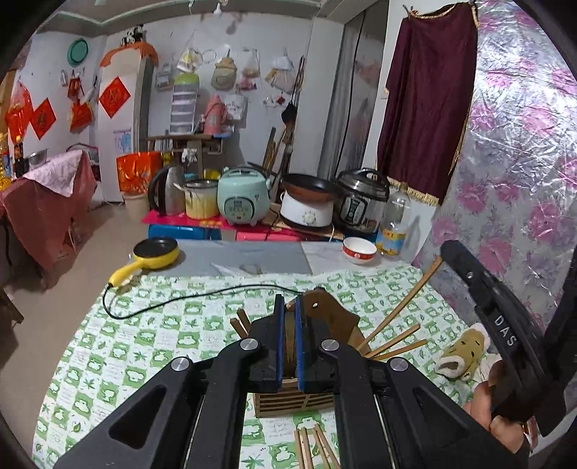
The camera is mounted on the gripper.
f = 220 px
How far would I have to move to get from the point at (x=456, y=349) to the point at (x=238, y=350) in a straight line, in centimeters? Looks like 47.6 cm.
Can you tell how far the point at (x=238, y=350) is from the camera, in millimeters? The camera is 75 mm from the point at (x=238, y=350).
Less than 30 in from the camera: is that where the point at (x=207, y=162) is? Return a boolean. false
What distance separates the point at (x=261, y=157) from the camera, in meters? The depth is 2.263 m.
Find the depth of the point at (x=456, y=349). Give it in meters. I'd say 0.326 m.
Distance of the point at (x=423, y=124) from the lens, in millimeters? Maybe 697 mm.
